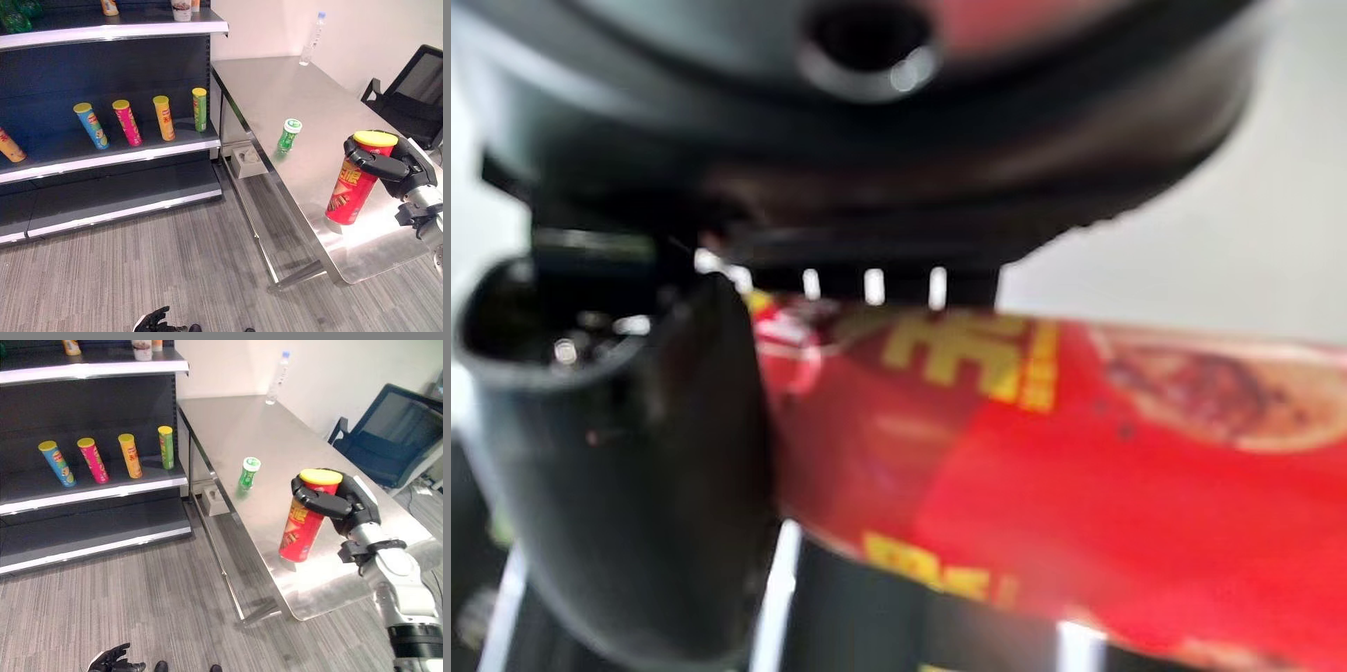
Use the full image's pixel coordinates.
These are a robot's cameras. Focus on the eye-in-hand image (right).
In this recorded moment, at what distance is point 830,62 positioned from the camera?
0.043 metres

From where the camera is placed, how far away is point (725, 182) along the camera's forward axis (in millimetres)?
51

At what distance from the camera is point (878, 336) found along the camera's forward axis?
0.291 feet

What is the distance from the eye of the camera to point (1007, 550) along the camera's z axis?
77 mm

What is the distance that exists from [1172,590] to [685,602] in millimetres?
82

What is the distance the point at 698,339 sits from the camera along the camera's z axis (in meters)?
0.061

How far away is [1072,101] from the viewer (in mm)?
45

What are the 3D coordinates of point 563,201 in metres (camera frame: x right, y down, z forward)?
(-0.043, -0.019, 0.055)

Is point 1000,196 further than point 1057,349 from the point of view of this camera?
No

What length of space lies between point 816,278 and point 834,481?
1.77 inches

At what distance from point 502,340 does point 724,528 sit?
0.142 feet

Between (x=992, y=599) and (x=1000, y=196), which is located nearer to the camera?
(x=1000, y=196)

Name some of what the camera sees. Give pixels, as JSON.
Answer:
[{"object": "red tube", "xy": [1082, 448]}]

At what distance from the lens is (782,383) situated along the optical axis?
8.6 cm

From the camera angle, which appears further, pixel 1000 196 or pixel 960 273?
pixel 960 273

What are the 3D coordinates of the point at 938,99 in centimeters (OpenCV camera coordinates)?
(0.4, -2.7, 4.5)

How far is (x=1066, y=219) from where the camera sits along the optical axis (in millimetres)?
64

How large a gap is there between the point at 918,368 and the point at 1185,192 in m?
0.340
